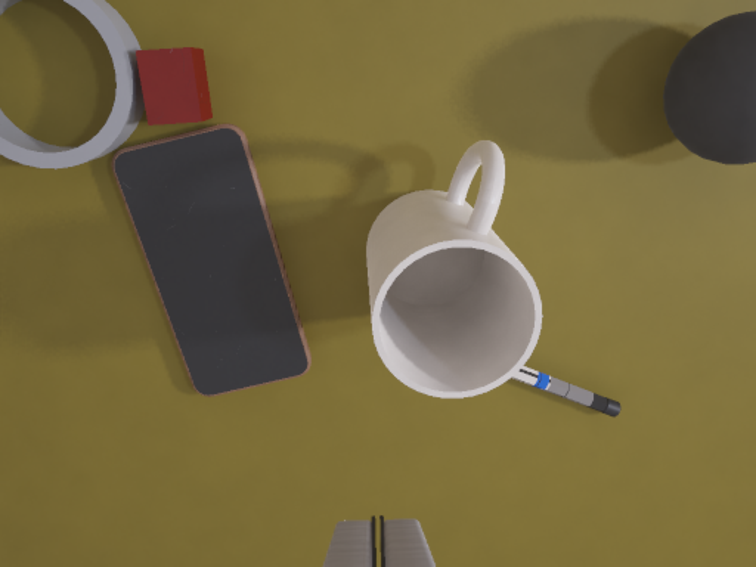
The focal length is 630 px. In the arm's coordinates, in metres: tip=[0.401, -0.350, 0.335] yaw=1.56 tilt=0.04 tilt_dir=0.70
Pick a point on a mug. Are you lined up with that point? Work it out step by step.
Mug: at (451, 294)
Where the gripper would land: (359, 211)
Gap right in the picture ≈ 0.053 m
Gap up in the picture ≈ -0.051 m
Picture right, in the arm's axes = (cos(yaw), sin(yaw)) = (cos(1.56), sin(1.56)) = (0.011, 1.000)
Picture up, in the arm's axes = (-sin(yaw), cos(yaw)) = (-1.000, 0.011)
Move = gap right × picture right + gap up × picture up = 0.053 × (0.011, 1.000) + (-0.051) × (-1.000, 0.011) = (0.052, 0.052) m
New position = tip + move = (0.401, -0.350) + (0.052, 0.052) = (0.453, -0.298) m
Length of the move = √(0.052² + 0.052²) = 0.074 m
Lined up (within 0.02 m)? 0.074 ≥ 0.02, so no
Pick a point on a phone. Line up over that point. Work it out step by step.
Phone: at (214, 259)
Where the gripper would land: (359, 211)
Gap right in the picture ≈ -0.084 m
Gap up in the picture ≈ -0.024 m
Picture right, in the arm's axes = (cos(yaw), sin(yaw)) = (cos(1.56), sin(1.56)) = (0.011, 1.000)
Picture up, in the arm's axes = (-sin(yaw), cos(yaw)) = (-1.000, 0.011)
Move = gap right × picture right + gap up × picture up = -0.084 × (0.011, 1.000) + (-0.024) × (-1.000, 0.011) = (0.023, -0.084) m
New position = tip + move = (0.401, -0.350) + (0.023, -0.084) = (0.424, -0.434) m
Length of the move = √(0.023² + (-0.084)²) = 0.087 m
Already lined up (within 0.02 m)? 0.087 ≥ 0.02, so no
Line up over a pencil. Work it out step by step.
Pencil: at (567, 392)
Where the gripper would land: (359, 211)
Gap right in the picture ≈ 0.127 m
Gap up in the picture ≈ -0.117 m
Picture right, in the arm's axes = (cos(yaw), sin(yaw)) = (cos(1.56), sin(1.56)) = (0.011, 1.000)
Picture up, in the arm's axes = (-sin(yaw), cos(yaw)) = (-1.000, 0.011)
Move = gap right × picture right + gap up × picture up = 0.127 × (0.011, 1.000) + (-0.117) × (-1.000, 0.011) = (0.118, 0.126) m
New position = tip + move = (0.401, -0.350) + (0.118, 0.126) = (0.519, -0.224) m
Length of the move = √(0.118² + 0.126²) = 0.173 m
Already lined up (within 0.02 m)? 0.173 ≥ 0.02, so no
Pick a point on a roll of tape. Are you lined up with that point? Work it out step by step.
Roll of tape: at (123, 110)
Where the gripper would land: (359, 211)
Gap right in the picture ≈ -0.118 m
Gap up in the picture ≈ 0.061 m
Picture right, in the arm's axes = (cos(yaw), sin(yaw)) = (cos(1.56), sin(1.56)) = (0.011, 1.000)
Picture up, in the arm's axes = (-sin(yaw), cos(yaw)) = (-1.000, 0.011)
Move = gap right × picture right + gap up × picture up = -0.118 × (0.011, 1.000) + 0.061 × (-1.000, 0.011) = (-0.062, -0.117) m
New position = tip + move = (0.401, -0.350) + (-0.062, -0.117) = (0.339, -0.467) m
Length of the move = √((-0.062)² + (-0.117)²) = 0.132 m
Lined up (within 0.02 m)? 0.132 ≥ 0.02, so no
